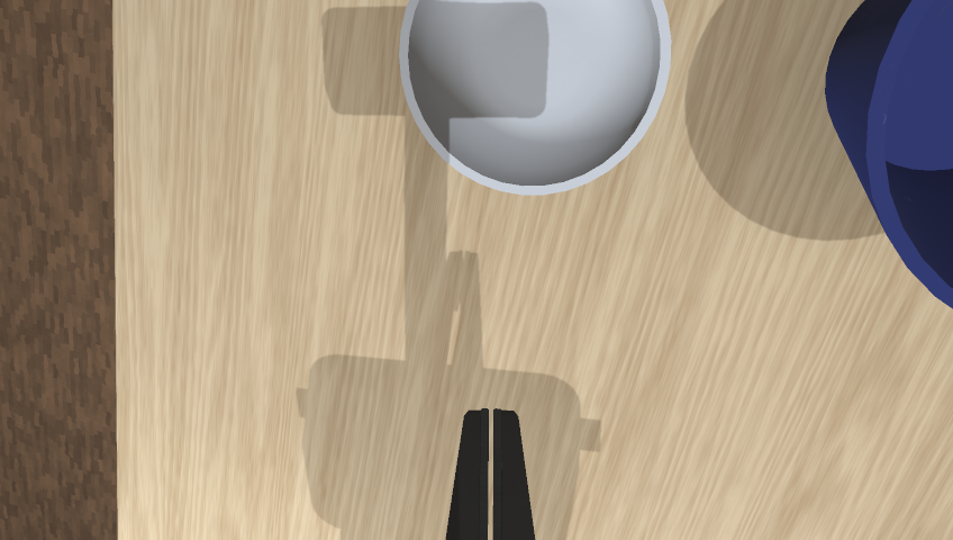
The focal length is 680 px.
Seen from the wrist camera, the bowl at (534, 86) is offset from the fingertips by 1.4 centimeters right.
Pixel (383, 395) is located 16.6 centimeters from the end effector's fingertips.
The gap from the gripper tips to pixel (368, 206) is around 14.8 centimeters.
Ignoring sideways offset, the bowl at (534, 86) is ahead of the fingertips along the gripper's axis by 13.3 centimeters.
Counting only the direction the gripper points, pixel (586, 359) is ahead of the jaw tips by 8.9 centimeters.
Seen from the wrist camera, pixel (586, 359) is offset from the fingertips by 3.7 centimeters right.
